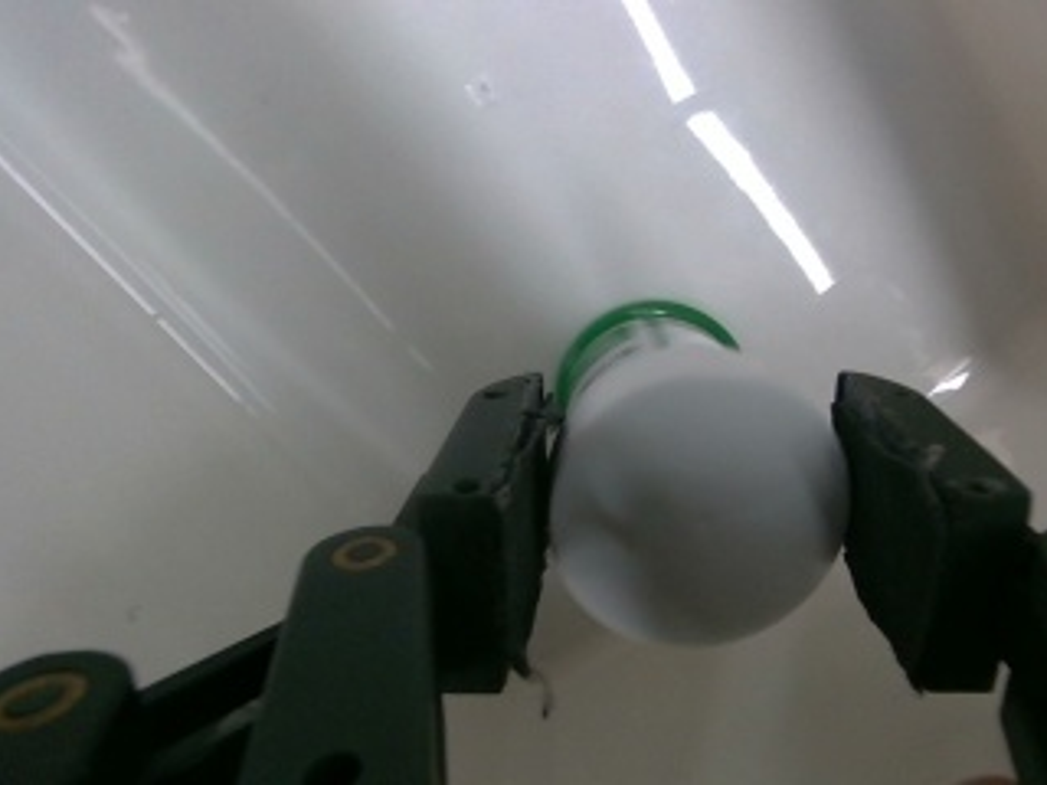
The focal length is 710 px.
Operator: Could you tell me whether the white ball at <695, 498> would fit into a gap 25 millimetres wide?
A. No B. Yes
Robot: A
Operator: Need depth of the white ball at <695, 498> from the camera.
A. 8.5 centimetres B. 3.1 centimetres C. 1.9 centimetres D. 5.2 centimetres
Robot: A
